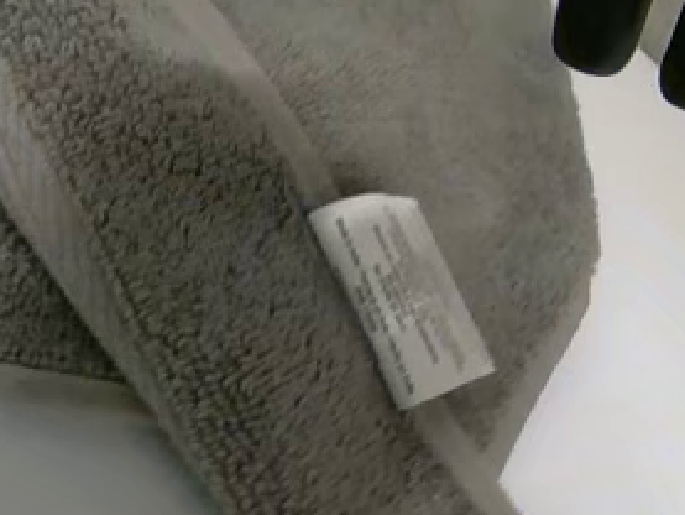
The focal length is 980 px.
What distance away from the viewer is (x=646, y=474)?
282 millimetres

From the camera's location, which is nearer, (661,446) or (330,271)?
(330,271)

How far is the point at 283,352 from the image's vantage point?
194 mm

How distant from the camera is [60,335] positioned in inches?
7.29

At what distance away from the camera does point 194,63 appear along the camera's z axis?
21.1 cm

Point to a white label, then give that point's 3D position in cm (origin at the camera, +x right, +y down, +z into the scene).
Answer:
(404,295), at (1.3, 0.8, 21.2)

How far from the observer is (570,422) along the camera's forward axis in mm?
279

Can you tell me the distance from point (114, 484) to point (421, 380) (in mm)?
67

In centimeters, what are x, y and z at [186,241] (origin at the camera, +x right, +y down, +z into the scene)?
(-3.1, -0.3, 19.6)

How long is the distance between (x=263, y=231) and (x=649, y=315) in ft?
0.647

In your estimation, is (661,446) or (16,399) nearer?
(16,399)

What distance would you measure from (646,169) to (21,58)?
334mm

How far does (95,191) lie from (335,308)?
0.055m

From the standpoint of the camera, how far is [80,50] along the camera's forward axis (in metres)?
0.197

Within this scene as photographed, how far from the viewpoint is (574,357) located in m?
0.304

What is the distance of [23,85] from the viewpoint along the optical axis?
0.189 m

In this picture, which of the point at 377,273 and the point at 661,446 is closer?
the point at 377,273

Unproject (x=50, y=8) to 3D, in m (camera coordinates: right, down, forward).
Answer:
(-0.059, -0.050, 0.197)
